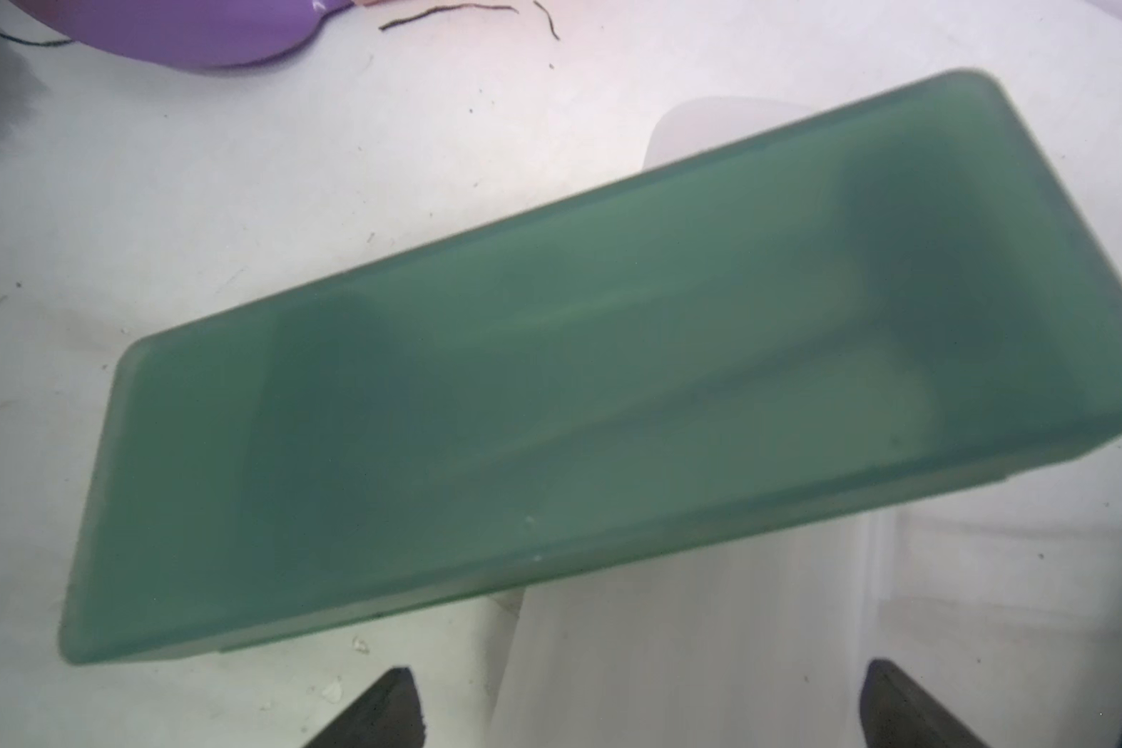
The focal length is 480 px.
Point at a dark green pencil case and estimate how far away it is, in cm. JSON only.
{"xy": [586, 371], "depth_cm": 9.2}
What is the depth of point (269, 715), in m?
0.11
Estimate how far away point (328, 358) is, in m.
0.10
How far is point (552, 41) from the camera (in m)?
0.17
